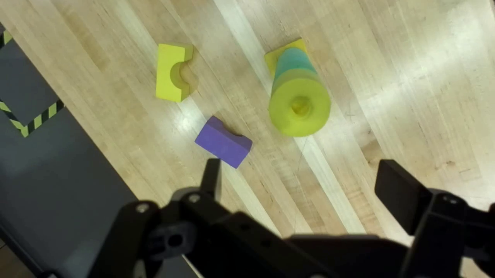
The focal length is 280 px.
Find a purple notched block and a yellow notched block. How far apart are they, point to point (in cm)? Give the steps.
Purple notched block: pixel (229, 146), depth ≈ 41.2 cm
Yellow notched block: pixel (174, 53), depth ≈ 37.6 cm
Difference across the image ≈ 14.2 cm
Depth difference = 41.2 - 37.6 = 3.6 cm
Distance = √(difference across the image² + depth difference²) = √(14.2² + 3.6²) = 14.6 cm
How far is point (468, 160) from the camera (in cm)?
40.6
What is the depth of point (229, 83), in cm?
41.8
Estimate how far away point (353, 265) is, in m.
0.083
